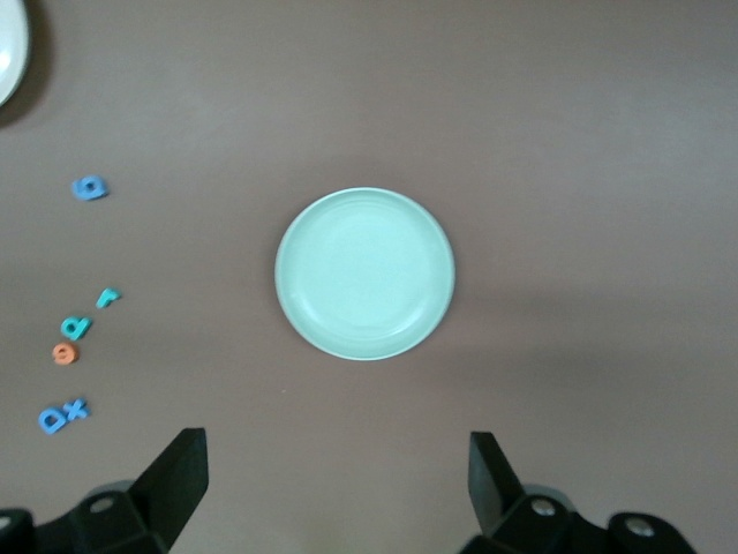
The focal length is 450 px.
### Looking at this photo, what's the depth of the spot at pixel 132,49? Tell me briefly.
Maybe 481 millimetres.

### Looking at this photo, what's the depth of the spot at pixel 278,266? Tell me briefly.
Maybe 501 millimetres.

### What distance separates the spot at pixel 718,425 from the camera? Tell me briefly.
564 millimetres or so.

### How far is the spot at pixel 393,270 from where the picture was taken? Tell me briefly.
Approximately 521 millimetres.

